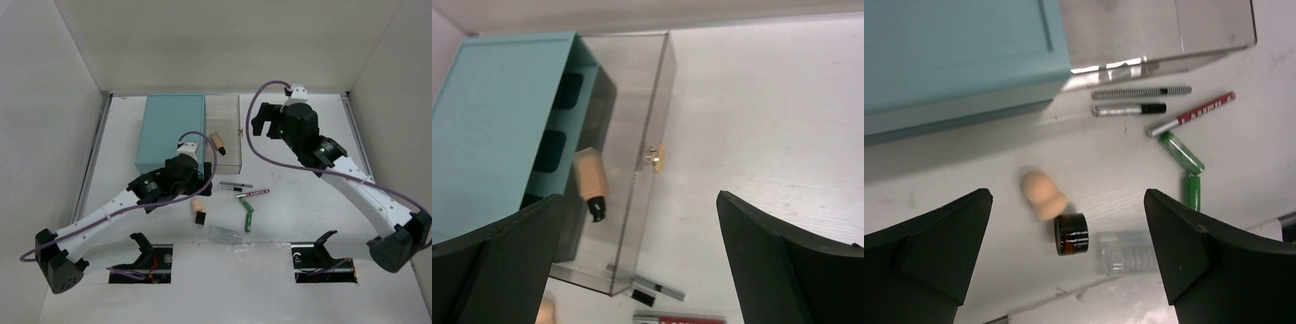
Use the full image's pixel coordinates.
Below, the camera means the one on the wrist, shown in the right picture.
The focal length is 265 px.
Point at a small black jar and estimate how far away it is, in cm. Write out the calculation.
Pixel: (1071, 233)
Endpoints: (1070, 212), (1072, 254)
Span in the image = √((1072 - 1070)² + (254 - 212)²) = 42 px
Physical span ≈ 4.5 cm
Depth = focal length × physical span / span in the image = 265 × 4.5 / 42 = 28.4 cm
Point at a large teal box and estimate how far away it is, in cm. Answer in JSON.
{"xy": [958, 54], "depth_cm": 13.6}
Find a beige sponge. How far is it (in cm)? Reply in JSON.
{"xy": [1041, 196], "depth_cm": 28.4}
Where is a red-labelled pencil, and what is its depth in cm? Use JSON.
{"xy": [1189, 115], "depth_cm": 33.4}
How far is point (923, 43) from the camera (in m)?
0.13
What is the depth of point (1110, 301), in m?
0.34
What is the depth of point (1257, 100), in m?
0.37
